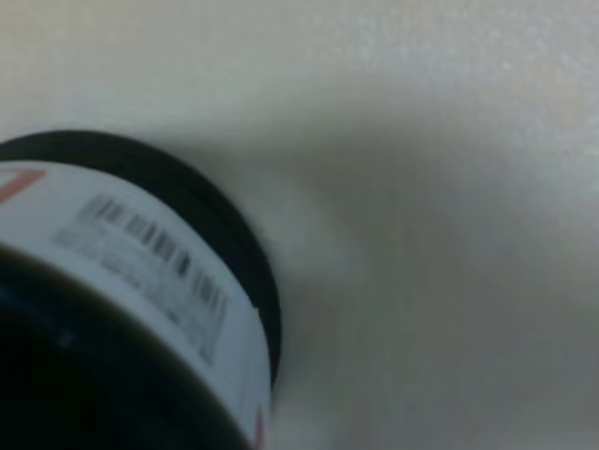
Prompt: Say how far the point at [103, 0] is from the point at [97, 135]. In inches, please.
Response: 1.0 in

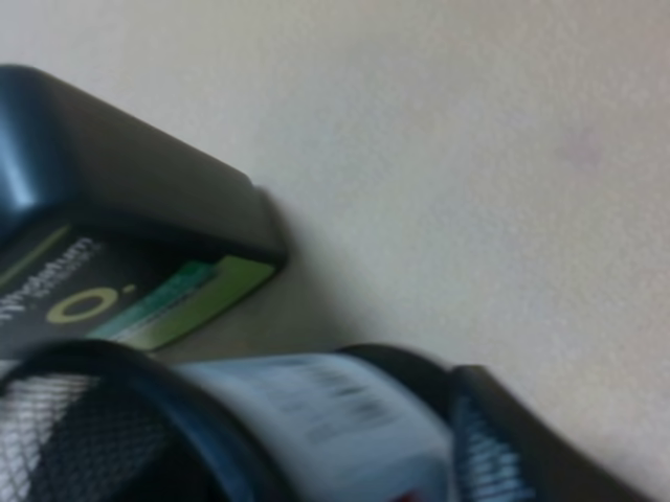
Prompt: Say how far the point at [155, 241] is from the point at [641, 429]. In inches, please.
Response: 4.8 in

